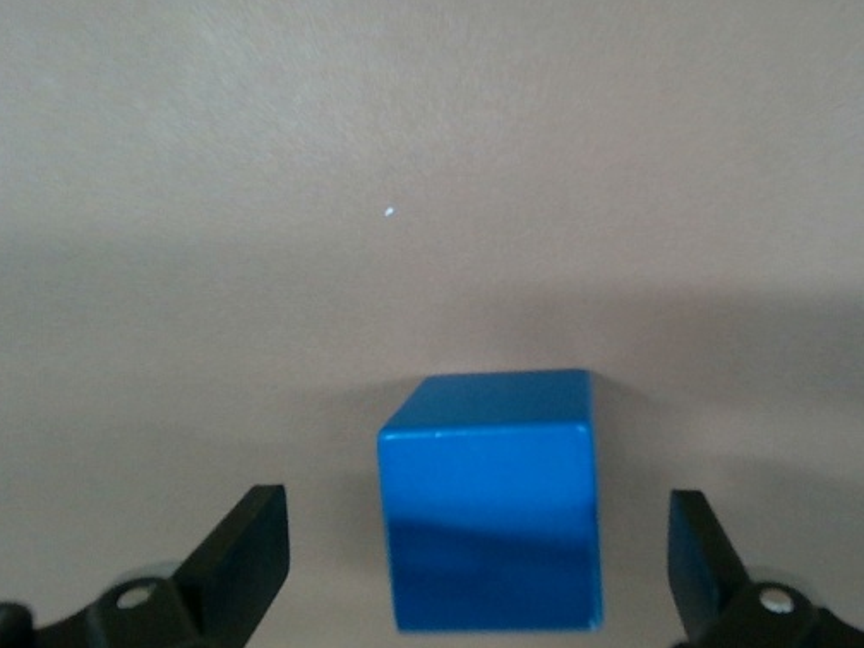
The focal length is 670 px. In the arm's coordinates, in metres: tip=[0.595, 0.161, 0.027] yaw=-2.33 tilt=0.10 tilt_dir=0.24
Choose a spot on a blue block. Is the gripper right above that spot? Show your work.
Blue block: pixel (487, 468)
Going straight down, the gripper lands at: (485, 508)
Error right in the picture ≈ 0.004 m
Error up in the picture ≈ 0.018 m
Picture right, in the arm's axes = (cos(yaw), sin(yaw)) = (cos(-2.33), sin(-2.33)) = (-0.688, -0.725)
Picture up, in the arm's axes = (-sin(yaw), cos(yaw)) = (0.725, -0.688)
Move = error right × picture right + error up × picture up = 0.004 × (-0.688, -0.725) + 0.018 × (0.725, -0.688) = (0.010, -0.015) m
Goal = tip + move = (0.595, 0.161) + (0.010, -0.015) = (0.605, 0.146) m
Distance to move = √(0.010² + (-0.015)²) = 0.018 m
Lined up (within 0.02 m)? 0.018 < 0.02, so yes
